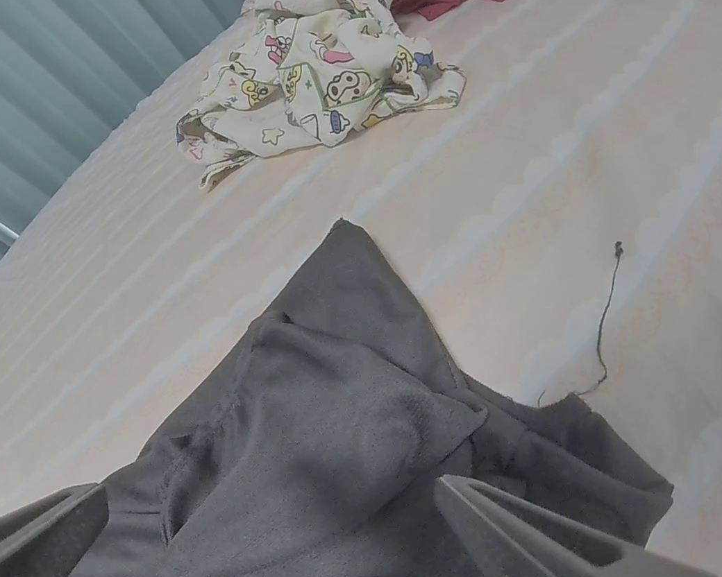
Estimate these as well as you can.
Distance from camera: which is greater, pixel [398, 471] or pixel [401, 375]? I'd go with pixel [401, 375].
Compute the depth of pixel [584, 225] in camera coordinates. 18.3 cm, roughly.
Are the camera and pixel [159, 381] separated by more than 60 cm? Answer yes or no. no
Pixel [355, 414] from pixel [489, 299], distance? They're about 8.7 cm apart.
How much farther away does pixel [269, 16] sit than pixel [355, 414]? Estimated 19.6 cm.
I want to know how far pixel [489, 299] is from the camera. 18.2 cm, roughly.
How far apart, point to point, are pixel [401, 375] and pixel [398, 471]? 4.1 cm
